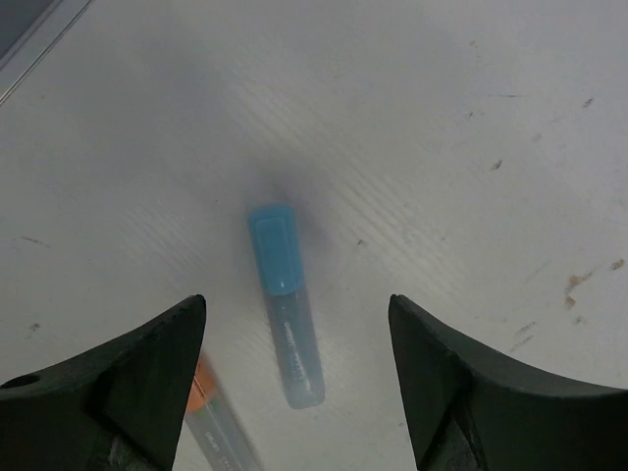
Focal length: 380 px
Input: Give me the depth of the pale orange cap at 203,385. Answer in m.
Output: About 0.211m from the camera.
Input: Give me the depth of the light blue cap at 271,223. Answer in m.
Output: About 0.194m from the camera.
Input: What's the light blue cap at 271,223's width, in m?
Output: That'd be about 0.022m.
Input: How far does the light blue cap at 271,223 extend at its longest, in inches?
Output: It measures roughly 1.8in.
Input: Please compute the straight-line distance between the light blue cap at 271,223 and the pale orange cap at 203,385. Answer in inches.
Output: Roughly 3.9in in a straight line.
